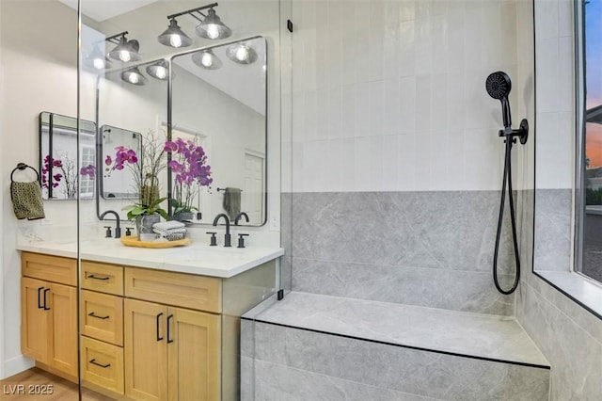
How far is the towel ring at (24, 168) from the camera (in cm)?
197.9
